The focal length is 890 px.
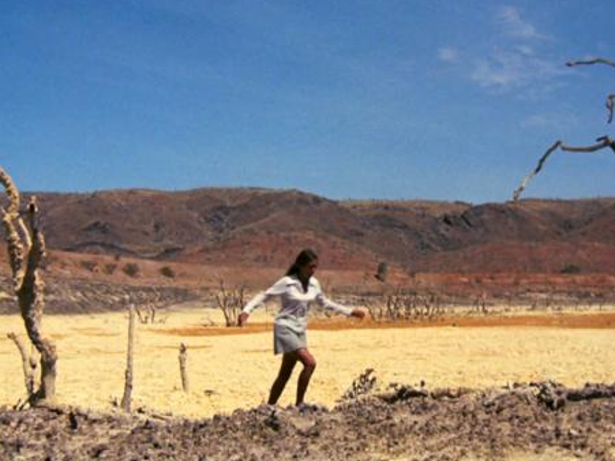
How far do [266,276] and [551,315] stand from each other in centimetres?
2629

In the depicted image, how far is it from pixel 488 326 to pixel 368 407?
988 inches

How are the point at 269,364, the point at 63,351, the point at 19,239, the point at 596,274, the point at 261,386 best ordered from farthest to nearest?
the point at 596,274, the point at 63,351, the point at 269,364, the point at 261,386, the point at 19,239

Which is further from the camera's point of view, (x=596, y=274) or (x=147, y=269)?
(x=596, y=274)

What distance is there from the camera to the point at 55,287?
147 feet

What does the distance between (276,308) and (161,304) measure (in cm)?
639

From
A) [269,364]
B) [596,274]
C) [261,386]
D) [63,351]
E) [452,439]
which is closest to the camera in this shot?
[452,439]

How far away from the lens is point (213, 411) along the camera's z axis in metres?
11.8

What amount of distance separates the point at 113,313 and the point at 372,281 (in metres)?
25.4

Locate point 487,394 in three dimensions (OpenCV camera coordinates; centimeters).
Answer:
(140, 128, 689)

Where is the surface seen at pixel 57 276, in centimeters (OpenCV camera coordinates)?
(-1357, 249, 4850)

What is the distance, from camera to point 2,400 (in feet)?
42.6

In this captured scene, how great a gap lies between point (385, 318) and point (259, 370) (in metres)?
22.1

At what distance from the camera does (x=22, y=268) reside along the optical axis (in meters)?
8.13

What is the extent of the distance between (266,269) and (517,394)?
2373 inches

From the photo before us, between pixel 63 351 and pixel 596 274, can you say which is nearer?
pixel 63 351

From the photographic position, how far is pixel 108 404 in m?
12.4

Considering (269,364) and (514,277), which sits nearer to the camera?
(269,364)

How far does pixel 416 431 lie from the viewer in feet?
20.4

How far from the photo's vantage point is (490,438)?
19.0ft

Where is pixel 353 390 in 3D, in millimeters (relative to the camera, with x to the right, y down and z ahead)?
(493, 1703, 9453)

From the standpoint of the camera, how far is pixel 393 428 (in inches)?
248

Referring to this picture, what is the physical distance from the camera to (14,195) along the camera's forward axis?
8224mm
